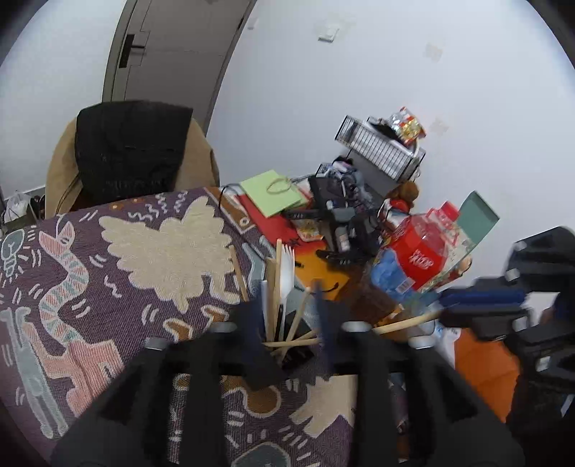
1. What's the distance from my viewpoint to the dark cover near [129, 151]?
around 38.4 cm
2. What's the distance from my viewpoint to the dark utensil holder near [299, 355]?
around 20.9 cm
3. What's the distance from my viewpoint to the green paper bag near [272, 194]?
around 58.6 cm
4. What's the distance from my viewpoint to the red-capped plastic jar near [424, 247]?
around 25.3 cm
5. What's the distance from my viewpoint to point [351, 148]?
around 63.8 cm
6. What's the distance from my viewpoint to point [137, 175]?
around 41.0 cm
